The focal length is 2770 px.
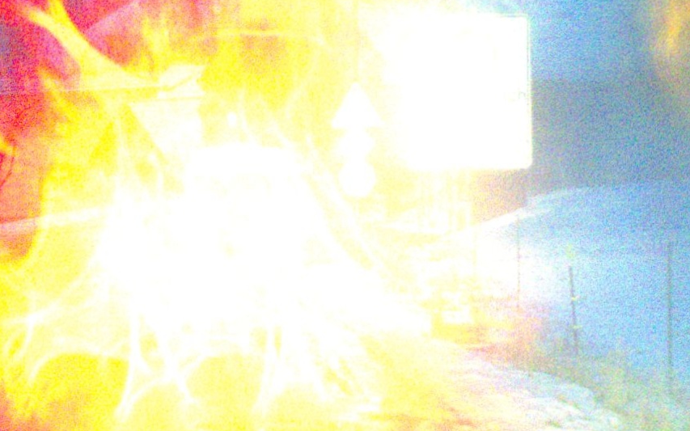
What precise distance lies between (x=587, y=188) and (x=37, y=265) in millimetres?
6228

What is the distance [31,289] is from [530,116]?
5.92m

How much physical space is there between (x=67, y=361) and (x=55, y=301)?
1.90 feet

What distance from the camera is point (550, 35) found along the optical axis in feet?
94.6

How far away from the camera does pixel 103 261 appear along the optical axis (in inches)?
1020

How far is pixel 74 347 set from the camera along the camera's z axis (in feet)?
84.4

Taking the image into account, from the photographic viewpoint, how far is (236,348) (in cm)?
2587

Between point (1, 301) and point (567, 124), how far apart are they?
652cm

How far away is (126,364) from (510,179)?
5.12 metres

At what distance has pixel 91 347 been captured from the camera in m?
25.8

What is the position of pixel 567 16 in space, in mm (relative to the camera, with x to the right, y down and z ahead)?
(2301, -2047, 28799)

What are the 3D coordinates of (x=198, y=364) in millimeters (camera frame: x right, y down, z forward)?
(-1363, 1380, 25830)

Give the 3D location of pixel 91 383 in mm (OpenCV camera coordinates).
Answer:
(-2360, 1556, 25764)

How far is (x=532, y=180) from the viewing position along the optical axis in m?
28.9

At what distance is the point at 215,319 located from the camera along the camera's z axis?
84.9 ft

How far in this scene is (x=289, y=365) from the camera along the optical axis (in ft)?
84.4

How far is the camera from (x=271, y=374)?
25738 mm

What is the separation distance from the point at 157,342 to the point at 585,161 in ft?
17.9
